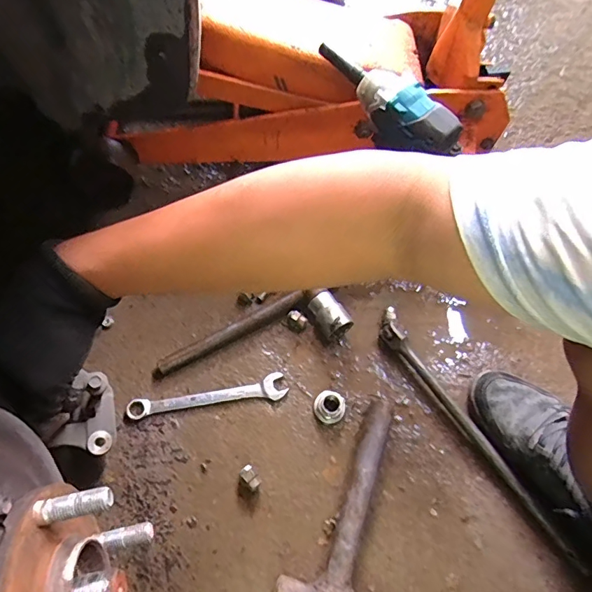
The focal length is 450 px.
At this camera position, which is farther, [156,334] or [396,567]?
[156,334]

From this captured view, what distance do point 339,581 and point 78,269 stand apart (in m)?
0.42

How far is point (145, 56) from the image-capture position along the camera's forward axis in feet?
0.96

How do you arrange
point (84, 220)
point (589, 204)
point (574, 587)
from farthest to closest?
point (84, 220), point (574, 587), point (589, 204)

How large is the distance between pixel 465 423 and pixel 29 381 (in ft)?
1.60

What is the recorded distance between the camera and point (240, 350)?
24.13 inches

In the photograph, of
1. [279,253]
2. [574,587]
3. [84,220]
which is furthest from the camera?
[84,220]

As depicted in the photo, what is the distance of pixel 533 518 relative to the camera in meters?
0.53

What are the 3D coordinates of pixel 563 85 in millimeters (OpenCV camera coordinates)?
(503, -395, 836)

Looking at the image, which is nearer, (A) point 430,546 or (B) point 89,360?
(A) point 430,546

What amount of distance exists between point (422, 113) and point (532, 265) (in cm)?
34.5

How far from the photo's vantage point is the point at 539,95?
817 mm

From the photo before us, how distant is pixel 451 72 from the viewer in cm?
62.3

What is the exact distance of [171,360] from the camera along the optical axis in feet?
1.91

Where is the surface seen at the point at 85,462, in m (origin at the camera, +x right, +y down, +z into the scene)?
(-0.254, 0.201, 0.536)

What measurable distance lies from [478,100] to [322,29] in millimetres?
241

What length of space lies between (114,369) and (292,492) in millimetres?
282

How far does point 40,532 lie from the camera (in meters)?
0.23

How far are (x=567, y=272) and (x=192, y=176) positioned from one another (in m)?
0.64

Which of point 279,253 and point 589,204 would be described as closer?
point 589,204

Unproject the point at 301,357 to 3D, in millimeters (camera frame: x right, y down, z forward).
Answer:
(7, 84, 610)

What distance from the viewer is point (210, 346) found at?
0.60 meters

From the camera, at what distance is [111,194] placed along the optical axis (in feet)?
2.28
